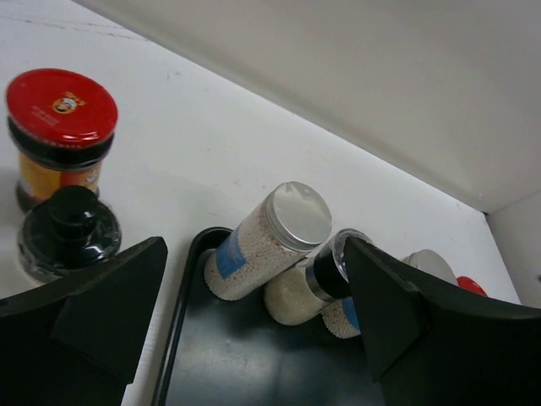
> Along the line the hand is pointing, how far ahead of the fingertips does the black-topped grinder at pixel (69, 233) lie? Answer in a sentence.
The forward distance from the fingertips along the gripper's pointing direction to the black-topped grinder at pixel (69, 233) is 2.5 centimetres.
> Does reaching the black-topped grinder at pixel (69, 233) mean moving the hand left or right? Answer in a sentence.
Relative to the gripper, the black-topped grinder at pixel (69, 233) is on the left.
